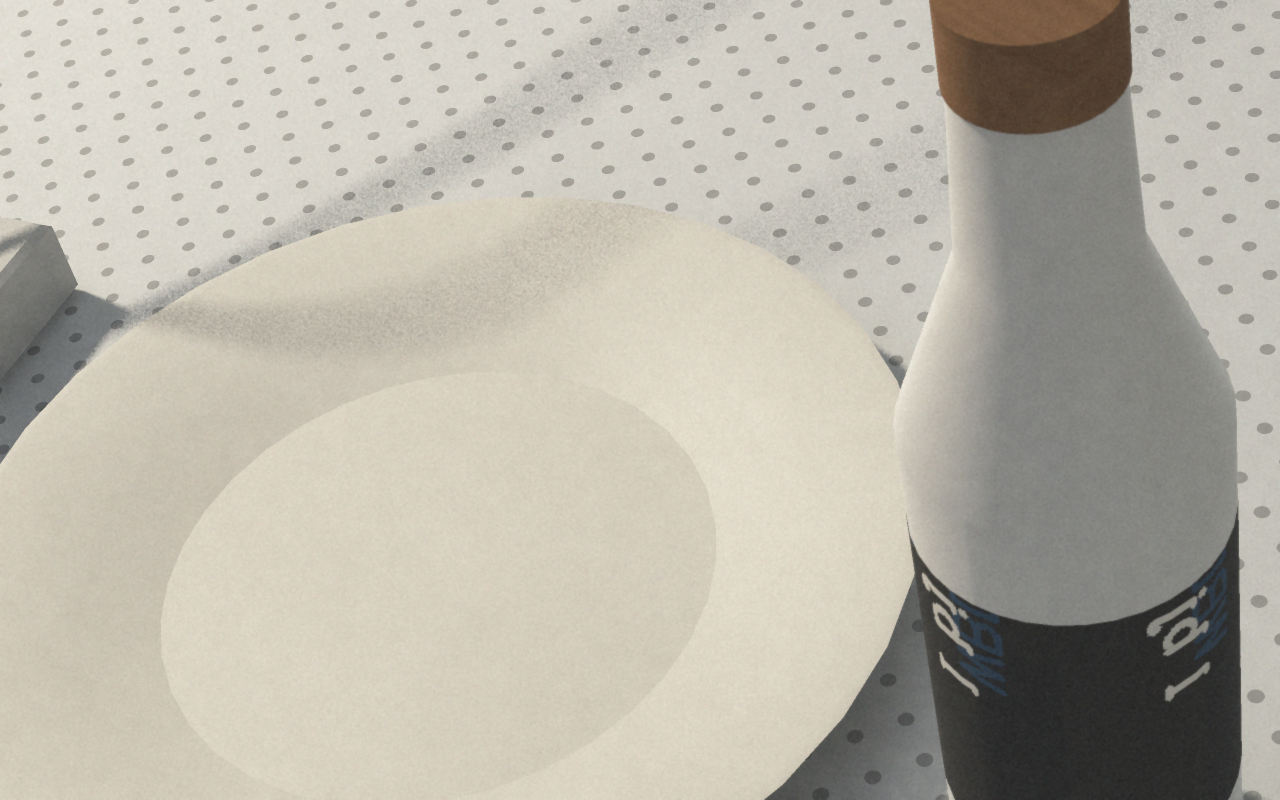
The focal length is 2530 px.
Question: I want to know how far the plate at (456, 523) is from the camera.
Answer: 641 mm.

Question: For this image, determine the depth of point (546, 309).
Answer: 684 mm.

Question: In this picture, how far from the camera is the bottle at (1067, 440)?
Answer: 419 mm.

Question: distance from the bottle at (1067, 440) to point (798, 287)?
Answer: 243 mm.

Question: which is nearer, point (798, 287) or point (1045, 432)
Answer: Point (1045, 432).

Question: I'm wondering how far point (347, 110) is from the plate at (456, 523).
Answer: 189 mm.

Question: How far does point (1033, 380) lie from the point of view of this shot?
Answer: 415 mm.

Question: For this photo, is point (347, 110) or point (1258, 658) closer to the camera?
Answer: Point (1258, 658).

